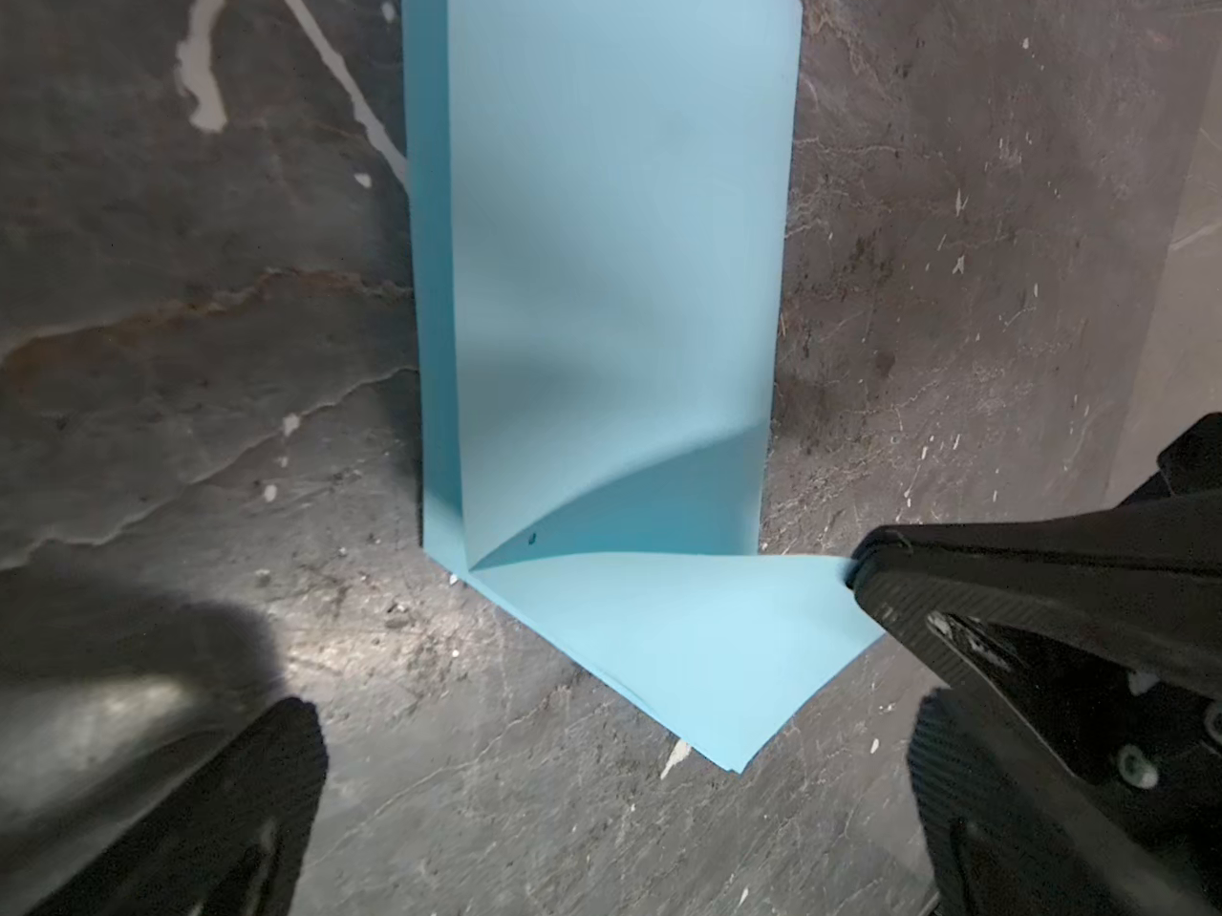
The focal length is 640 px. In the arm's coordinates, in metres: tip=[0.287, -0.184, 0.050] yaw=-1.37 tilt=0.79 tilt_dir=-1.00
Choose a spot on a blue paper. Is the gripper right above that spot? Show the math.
Blue paper: at (598, 33)
Spot straight below the gripper: (470, 623)
Offset right in the picture ≈ 0.028 m
Offset up in the picture ≈ 0.101 m
Picture right, in the arm's axes = (cos(yaw), sin(yaw)) = (cos(-1.37), sin(-1.37)) = (0.199, -0.980)
Picture up, in the arm's axes = (-sin(yaw), cos(yaw)) = (0.980, 0.199)
Move = offset right × picture right + offset up × picture up = 0.028 × (0.199, -0.980) + 0.101 × (0.980, 0.199) = (0.105, -0.007) m
Goal = tip + move = (0.287, -0.184) + (0.105, -0.007) = (0.392, -0.191) m
Distance to move = √(0.105² + (-0.007)²) = 0.105 m
Lined up (within 0.02 m)? 0.105 ≥ 0.02, so no
